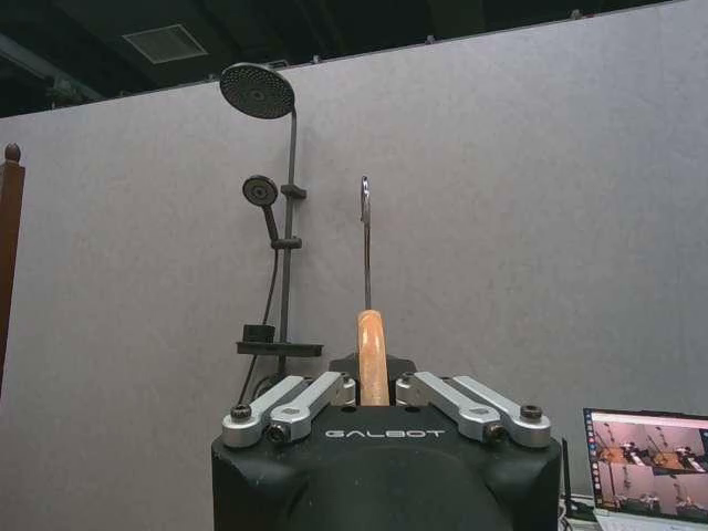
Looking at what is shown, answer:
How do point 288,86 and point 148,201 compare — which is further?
point 148,201

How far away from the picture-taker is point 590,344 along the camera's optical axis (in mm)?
1264

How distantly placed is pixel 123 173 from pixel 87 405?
1.002 m

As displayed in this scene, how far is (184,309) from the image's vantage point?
1.703 metres

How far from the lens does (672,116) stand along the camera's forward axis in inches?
50.42

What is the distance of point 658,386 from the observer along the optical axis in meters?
1.199

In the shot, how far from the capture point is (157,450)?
165.0cm

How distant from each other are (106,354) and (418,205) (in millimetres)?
1409

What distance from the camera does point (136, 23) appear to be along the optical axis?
382.4 centimetres

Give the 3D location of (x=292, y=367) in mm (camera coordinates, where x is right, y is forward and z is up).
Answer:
(-203, 1535, -355)

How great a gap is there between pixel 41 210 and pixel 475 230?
6.450 ft

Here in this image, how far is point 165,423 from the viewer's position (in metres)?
1.657

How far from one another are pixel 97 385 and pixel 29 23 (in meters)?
4.179

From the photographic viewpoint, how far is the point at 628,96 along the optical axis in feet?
4.344

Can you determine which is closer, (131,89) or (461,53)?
(461,53)

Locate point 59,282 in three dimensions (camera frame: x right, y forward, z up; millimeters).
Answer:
(-1306, 1927, -67)

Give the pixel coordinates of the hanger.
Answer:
(372, 344)

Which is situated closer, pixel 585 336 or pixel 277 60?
pixel 585 336
